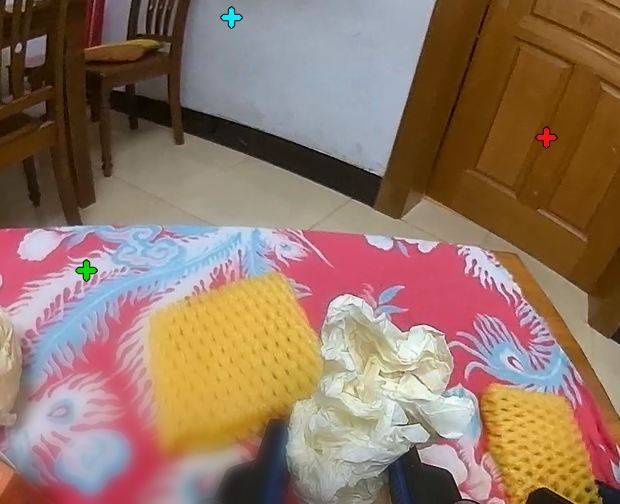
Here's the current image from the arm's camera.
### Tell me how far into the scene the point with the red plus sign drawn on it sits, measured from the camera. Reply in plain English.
It's about 49.1 in away.

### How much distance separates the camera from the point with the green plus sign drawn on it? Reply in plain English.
Somewhere near 9.7 in.

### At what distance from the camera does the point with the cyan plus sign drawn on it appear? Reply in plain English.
Estimated at 56.3 in.

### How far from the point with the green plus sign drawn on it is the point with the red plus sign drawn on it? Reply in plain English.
Somewhere around 57.5 in.

